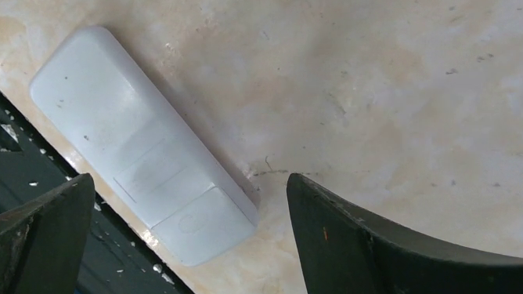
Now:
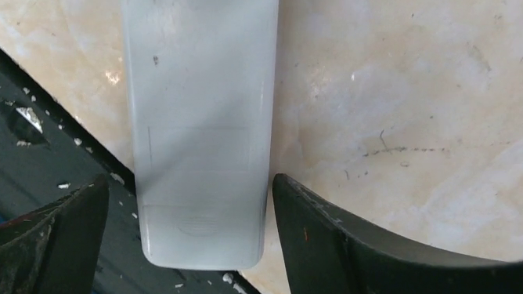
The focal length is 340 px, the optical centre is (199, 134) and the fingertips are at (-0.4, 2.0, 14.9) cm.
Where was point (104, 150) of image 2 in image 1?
[62, 159]
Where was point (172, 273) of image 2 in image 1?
[114, 259]
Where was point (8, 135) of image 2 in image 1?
out of view
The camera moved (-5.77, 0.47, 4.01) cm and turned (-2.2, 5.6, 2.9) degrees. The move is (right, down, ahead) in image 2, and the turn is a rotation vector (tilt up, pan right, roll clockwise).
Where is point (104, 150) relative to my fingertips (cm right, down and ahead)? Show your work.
In image 1: (62, 159)
Lens distortion: small
With the camera's turn undone = (62, 159) rotated by (2.2, -5.6, -2.9) degrees = (23, 155)
Parallax in x = 23 − 104 = -81 px
Pixels from centre = 23 − 199 = -176 px
Depth = (focal length × move right − pixels from centre × move ahead) ÷ parallax = (340 × (-5.77) − (-176) × 4.01) ÷ (-81) = (-1961.8 − (-705.76)) ÷ (-81) = -1256.04 ÷ (-81) = 15.5 cm
Right of the camera = (x − centre x) × depth ÷ focal length = (104 − 199) × 15.5 ÷ 340 = -4.3 cm
Down from the camera = (y − centre y) × depth ÷ focal length = (150 − 134) × 15.5 ÷ 340 = 0.7 cm
From the fingertips = (right, down, depth) − fingertips = (-4.3, 0.7, 15.5) − (-0.4, 2.0, 14.9) = (-3.9, -1.3, 0.6) cm
Would the fingertips close on that exact spot? maybe
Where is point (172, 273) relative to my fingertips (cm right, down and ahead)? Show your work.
In image 1: (114, 259)
Lens distortion: small
With the camera's turn undone = (114, 259) rotated by (2.2, -5.6, -2.9) degrees = (85, 253)
Parallax in x = 85 − 172 = -87 px
Pixels from centre = 85 − 199 = -114 px
Depth = (focal length × move right − pixels from centre × move ahead) ÷ parallax = (340 × (-5.77) − (-114) × 4.01) ÷ (-87) = (-1961.8 − (-457.14)) ÷ (-87) = -1504.66 ÷ (-87) = 17.3 cm
Right of the camera = (x − centre x) × depth ÷ focal length = (172 − 199) × 17.3 ÷ 340 = -1.4 cm
Down from the camera = (y − centre y) × depth ÷ focal length = (273 − 134) × 17.3 ÷ 340 = 7.1 cm
From the fingertips = (right, down, depth) − fingertips = (-1.4, 7.1, 17.3) − (-0.4, 2.0, 14.9) = (-1.0, 5.1, 2.4) cm
Would the fingertips close on that exact spot? no
